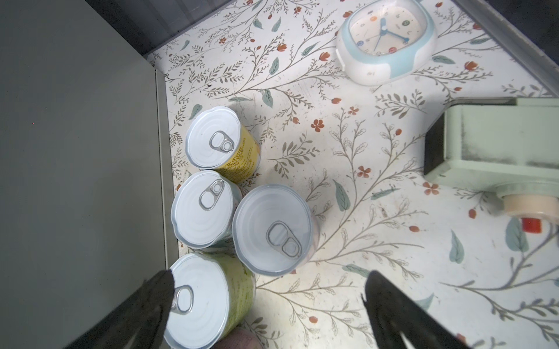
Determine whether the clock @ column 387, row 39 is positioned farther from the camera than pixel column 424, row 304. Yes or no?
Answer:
yes
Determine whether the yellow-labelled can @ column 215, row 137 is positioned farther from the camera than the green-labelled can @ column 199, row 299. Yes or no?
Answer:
yes
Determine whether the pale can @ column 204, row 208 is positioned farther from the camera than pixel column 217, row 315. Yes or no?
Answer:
yes
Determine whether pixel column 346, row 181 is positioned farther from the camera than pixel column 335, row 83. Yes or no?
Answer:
no
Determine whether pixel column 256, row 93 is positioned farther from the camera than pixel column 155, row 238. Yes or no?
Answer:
yes
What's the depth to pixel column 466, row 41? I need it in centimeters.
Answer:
22.8
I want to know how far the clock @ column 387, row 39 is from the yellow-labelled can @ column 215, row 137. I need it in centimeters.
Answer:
22.9
